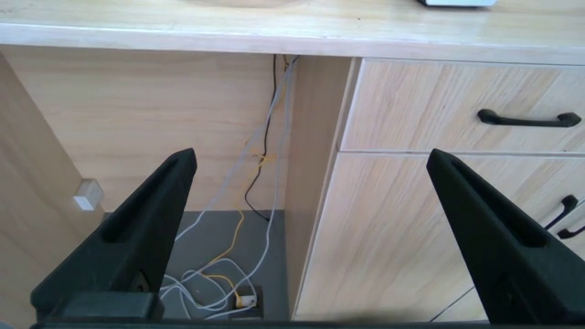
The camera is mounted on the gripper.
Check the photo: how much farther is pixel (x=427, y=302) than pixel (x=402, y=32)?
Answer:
52.9 centimeters
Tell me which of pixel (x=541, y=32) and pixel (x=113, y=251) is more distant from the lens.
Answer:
Pixel (x=541, y=32)
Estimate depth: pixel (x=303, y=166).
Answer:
62.6 centimeters
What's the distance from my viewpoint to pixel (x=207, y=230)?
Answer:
113.7 centimeters
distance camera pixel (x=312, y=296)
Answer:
72.1 centimeters
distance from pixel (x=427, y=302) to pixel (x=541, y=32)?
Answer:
72.5 centimeters
